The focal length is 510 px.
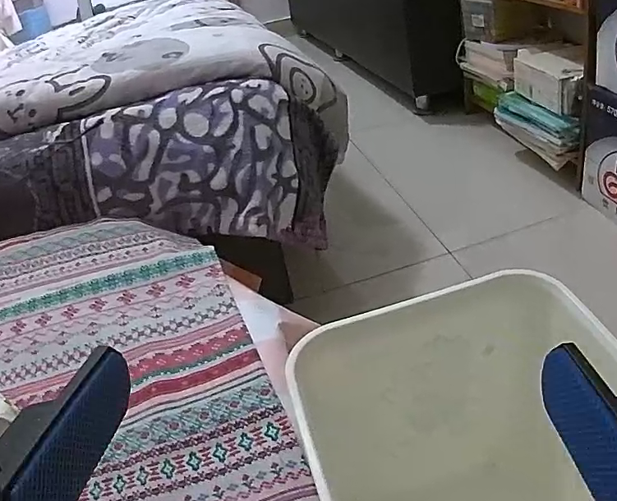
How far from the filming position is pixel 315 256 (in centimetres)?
90.8

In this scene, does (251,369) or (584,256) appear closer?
(251,369)

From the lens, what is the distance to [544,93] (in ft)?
2.937

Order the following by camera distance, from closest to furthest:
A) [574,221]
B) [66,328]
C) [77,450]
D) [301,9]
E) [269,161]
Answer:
[77,450]
[66,328]
[269,161]
[574,221]
[301,9]

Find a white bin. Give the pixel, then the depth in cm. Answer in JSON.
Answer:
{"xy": [471, 448], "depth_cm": 46.0}

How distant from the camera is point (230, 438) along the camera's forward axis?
12.25 inches

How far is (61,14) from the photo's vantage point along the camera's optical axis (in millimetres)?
2317

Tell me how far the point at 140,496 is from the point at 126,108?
508mm

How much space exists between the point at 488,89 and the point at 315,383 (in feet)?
3.358

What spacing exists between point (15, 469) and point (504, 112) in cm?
111.2

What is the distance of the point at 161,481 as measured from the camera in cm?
28.8

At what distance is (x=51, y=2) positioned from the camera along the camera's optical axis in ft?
7.417

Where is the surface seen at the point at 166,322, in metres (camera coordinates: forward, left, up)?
(0.417, 0.121, -0.062)

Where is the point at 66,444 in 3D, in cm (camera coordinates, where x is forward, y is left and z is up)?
(8.4, 4.6, -3.8)

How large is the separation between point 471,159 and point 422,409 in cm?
80.9

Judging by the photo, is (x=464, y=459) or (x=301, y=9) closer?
(x=464, y=459)

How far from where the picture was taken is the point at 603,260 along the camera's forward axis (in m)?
0.754

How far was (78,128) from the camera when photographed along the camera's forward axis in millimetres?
612
